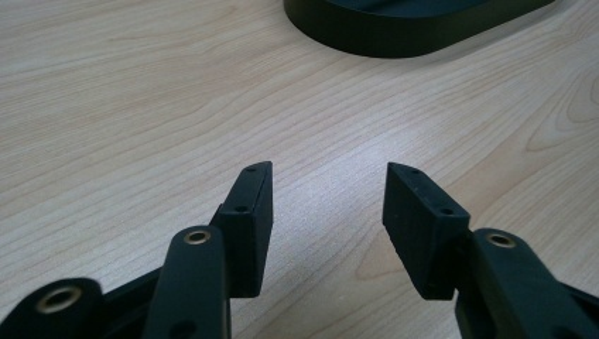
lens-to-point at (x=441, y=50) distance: 22.8 centimetres.
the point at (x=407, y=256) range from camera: 8.8 centimetres.
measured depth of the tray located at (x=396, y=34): 20.5 centimetres.
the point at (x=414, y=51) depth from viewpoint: 21.8 centimetres.
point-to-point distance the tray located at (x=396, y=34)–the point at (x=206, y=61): 12.9 centimetres.
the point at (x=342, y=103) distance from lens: 19.1 centimetres.
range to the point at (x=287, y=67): 20.9 centimetres.
